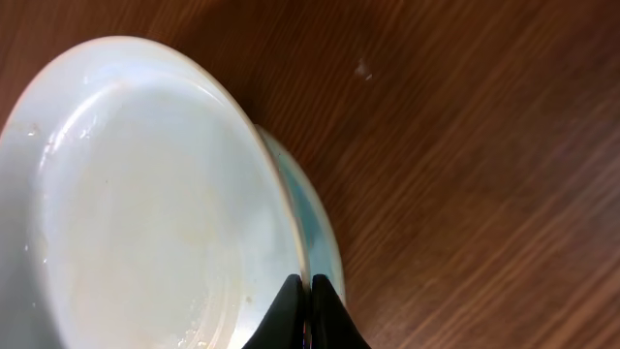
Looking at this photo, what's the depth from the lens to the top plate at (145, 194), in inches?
4.6 inches.
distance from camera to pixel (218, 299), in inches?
Depth: 4.4 inches.
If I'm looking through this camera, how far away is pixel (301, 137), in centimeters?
About 15.4 centimeters from the camera.
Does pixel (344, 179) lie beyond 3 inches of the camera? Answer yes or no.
yes
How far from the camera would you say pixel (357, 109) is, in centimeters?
I'd estimate 14.4 centimeters.
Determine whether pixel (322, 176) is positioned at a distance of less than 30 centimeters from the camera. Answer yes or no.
yes
